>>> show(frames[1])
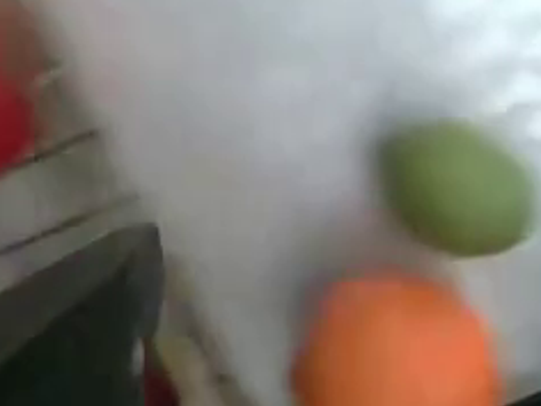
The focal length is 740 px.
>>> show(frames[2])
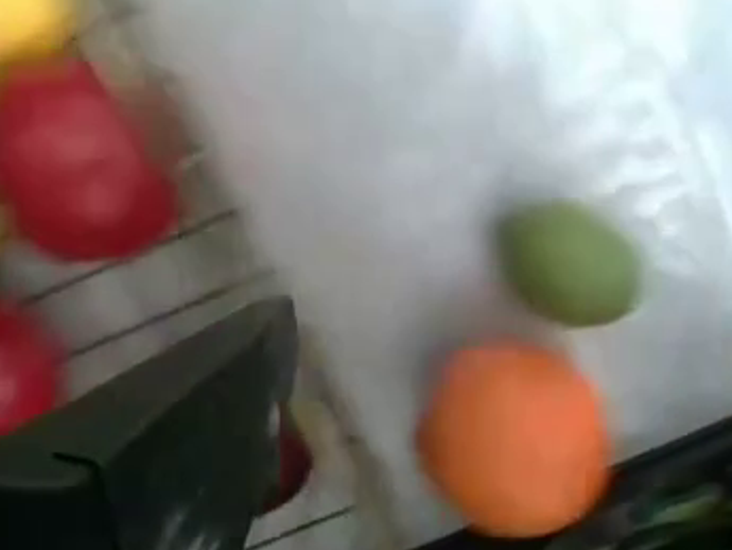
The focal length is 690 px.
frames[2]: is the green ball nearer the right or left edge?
right
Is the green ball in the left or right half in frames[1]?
right
